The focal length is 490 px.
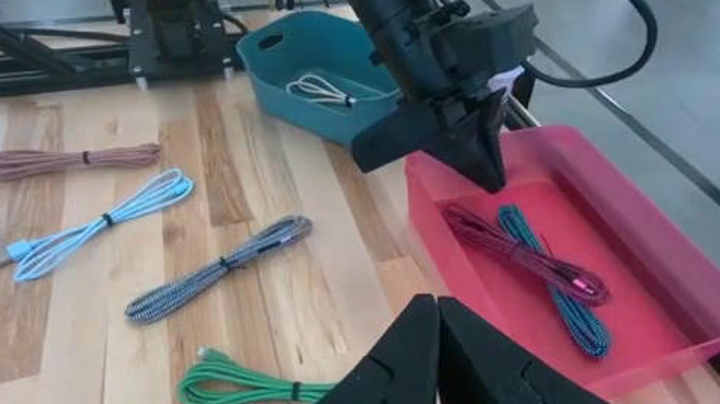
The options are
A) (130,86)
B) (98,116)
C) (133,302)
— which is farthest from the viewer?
(130,86)

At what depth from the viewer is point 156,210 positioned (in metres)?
0.481

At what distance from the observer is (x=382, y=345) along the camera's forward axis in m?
0.078

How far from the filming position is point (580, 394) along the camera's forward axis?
2.40 inches

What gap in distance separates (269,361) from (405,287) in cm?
12.8

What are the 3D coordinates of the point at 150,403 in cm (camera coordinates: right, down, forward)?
(-14.5, 14.0, 34.1)

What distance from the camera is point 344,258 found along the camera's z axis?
0.441 meters

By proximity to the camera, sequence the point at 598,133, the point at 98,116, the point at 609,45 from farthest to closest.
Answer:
the point at 609,45 > the point at 598,133 > the point at 98,116

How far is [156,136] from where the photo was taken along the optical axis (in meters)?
0.568

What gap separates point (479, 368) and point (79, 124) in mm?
621

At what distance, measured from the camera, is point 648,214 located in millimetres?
406

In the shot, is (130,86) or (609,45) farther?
(609,45)

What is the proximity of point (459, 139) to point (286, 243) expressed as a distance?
0.182 metres

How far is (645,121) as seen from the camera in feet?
7.456

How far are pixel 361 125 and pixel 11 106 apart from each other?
1.368ft

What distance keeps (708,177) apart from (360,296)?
7.051ft

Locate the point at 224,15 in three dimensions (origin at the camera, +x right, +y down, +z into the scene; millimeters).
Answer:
(-188, -259, 712)

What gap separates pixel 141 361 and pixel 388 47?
29.2cm

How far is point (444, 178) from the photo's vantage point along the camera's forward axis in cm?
48.3

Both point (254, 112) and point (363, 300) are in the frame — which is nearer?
point (363, 300)

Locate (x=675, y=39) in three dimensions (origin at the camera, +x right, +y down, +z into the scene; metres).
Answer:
(1.925, -0.990, 2.926)

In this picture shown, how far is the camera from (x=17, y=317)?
39.2 cm
